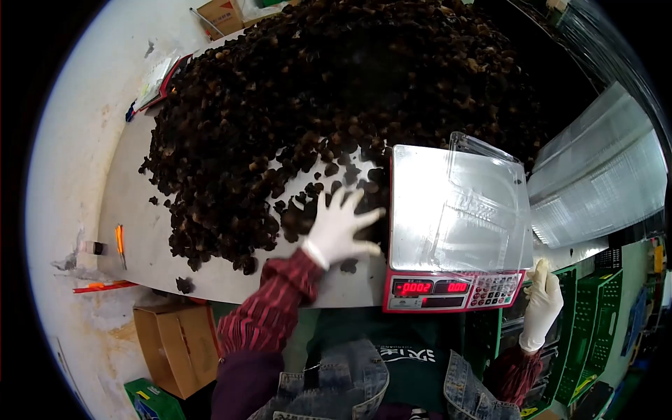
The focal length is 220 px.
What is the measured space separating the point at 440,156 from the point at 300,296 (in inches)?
13.75

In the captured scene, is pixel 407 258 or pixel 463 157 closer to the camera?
pixel 407 258

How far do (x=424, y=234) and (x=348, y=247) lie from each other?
0.423 ft

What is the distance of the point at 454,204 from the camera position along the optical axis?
0.340 meters

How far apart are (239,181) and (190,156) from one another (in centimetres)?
21.0

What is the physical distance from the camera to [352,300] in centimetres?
42.2

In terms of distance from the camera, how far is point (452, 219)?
0.335 meters

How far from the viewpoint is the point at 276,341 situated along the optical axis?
0.299 metres

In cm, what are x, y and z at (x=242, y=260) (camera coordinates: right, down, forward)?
(-25.9, 9.1, 44.0)

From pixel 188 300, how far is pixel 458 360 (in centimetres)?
189.7

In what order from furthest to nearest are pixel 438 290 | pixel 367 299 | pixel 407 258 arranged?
pixel 367 299 → pixel 438 290 → pixel 407 258

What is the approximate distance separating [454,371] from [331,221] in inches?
12.50

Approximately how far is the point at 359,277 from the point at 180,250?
48.5 centimetres

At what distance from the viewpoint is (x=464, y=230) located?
1.086 feet

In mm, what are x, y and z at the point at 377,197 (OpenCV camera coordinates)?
(45, -48, 436)

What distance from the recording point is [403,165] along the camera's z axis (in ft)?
1.178

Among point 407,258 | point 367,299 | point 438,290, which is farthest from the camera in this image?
point 367,299

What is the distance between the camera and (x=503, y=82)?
13.54 inches

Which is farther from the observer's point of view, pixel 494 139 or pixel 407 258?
pixel 494 139

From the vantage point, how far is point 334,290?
16.96 inches

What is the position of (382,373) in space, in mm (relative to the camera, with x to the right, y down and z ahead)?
(35, 195, 223)

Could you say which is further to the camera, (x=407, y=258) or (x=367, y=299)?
(x=367, y=299)

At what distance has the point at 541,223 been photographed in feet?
1.235
